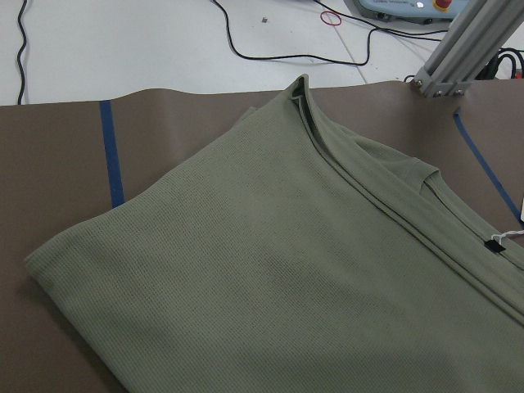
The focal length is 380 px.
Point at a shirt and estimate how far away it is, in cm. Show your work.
Location: (286, 270)
Endpoints: (58, 234), (490, 234)
Size in pixels = 490 - 58 = 432 px
Actual size: about 39.6 cm
Depth = focal length * actual size / size in pixels = 380 * 39.6 / 432 = 34.8 cm
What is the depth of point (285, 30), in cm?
66.6
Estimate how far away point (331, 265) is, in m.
0.329
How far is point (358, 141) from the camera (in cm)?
41.3
